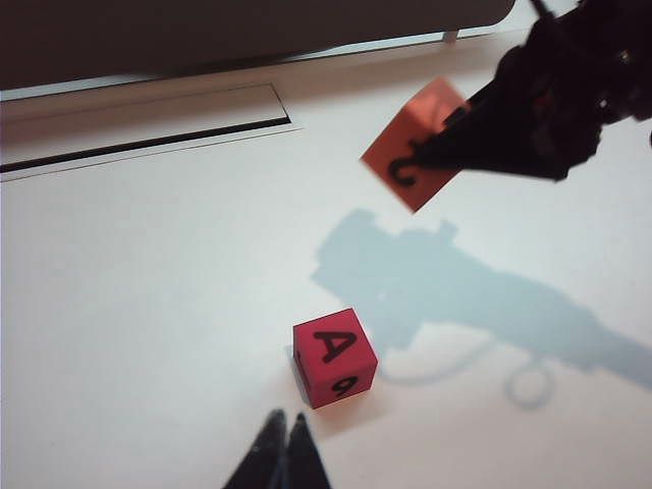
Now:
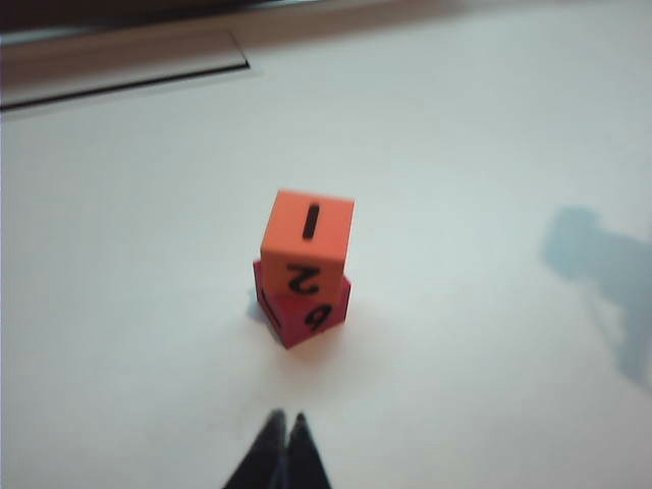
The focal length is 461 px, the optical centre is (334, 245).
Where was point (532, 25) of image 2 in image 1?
hidden
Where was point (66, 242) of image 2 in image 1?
[120, 292]
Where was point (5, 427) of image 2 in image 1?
[64, 469]
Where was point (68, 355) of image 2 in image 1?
[120, 403]
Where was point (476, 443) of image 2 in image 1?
out of view
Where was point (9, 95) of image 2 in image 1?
[69, 141]
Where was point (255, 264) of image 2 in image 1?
[290, 331]
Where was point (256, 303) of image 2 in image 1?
[287, 361]
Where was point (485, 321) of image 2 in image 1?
[499, 392]
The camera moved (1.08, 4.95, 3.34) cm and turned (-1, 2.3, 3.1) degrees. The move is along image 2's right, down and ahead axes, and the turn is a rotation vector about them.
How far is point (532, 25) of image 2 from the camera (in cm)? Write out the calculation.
Match in image 1: hidden, so can't triangulate
Depth ≈ 68.0 cm
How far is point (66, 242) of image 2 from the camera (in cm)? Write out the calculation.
Match in image 1: (120, 292)
Lens distortion: small
Without the rotation = (120, 292) rotated by (1, -2.3, -3.1) degrees = (100, 297)
Disparity in y = 297 − 242 = 55 px
Pixels from centre = 297 − 245 = 52 px
Depth = (focal length × move down − pixels from centre × move ahead) ÷ disparity = (461 × 4.95 − 52 × 3.34) ÷ 55 = (2281.95 − 173.68) ÷ 55 = 2108.27 ÷ 55 = 38.3 cm
